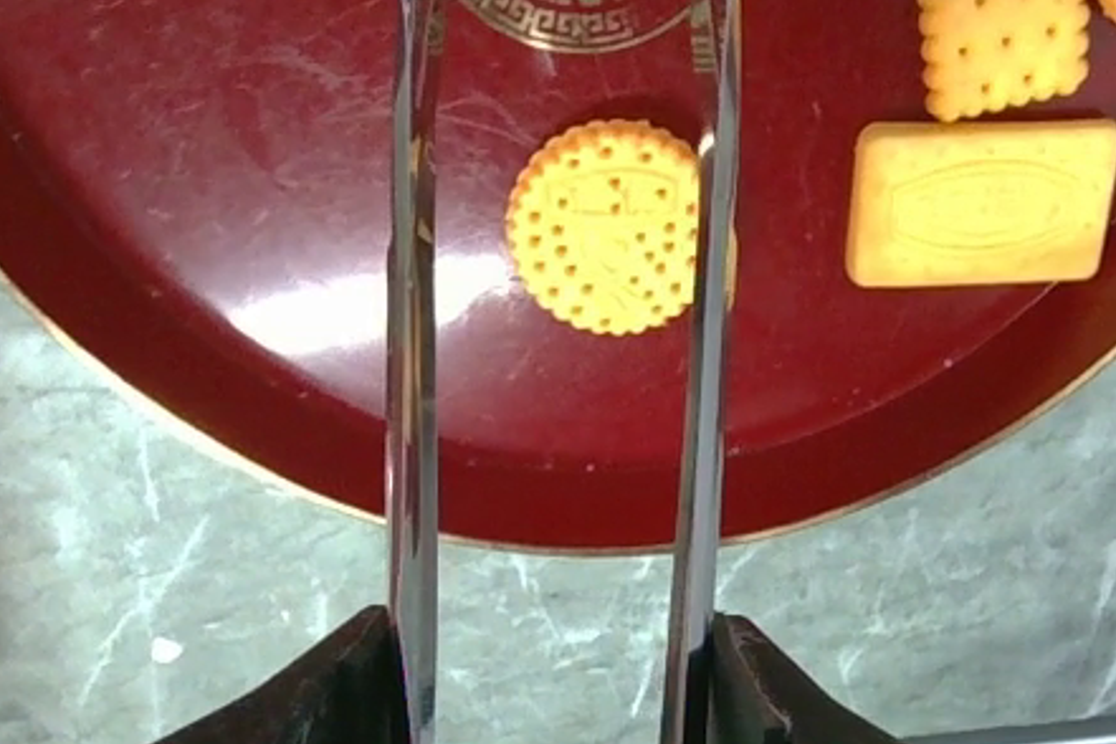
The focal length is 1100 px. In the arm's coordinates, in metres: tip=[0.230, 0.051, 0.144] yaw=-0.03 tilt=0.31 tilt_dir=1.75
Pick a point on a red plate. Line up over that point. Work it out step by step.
Red plate: pixel (120, 49)
Going straight down, the gripper lands at: (612, 290)
Offset right in the picture ≈ -0.108 m
Offset up in the picture ≈ 0.051 m
Picture right, in the arm's axes = (cos(yaw), sin(yaw)) = (cos(-0.03), sin(-0.03)) = (1.000, -0.030)
Picture up, in the arm's axes = (-sin(yaw), cos(yaw)) = (0.030, 1.000)
Move = offset right * picture right + offset up * picture up = -0.108 * (1.000, -0.030) + 0.051 * (0.030, 1.000) = (-0.106, 0.054) m
New position = tip + move = (0.230, 0.051) + (-0.106, 0.054) = (0.124, 0.105) m
Distance to move = sqrt((-0.106)^2 + 0.054^2) = 0.119 m
Lined up before moving (within 0.02 m)? 0.119 >= 0.02, so no
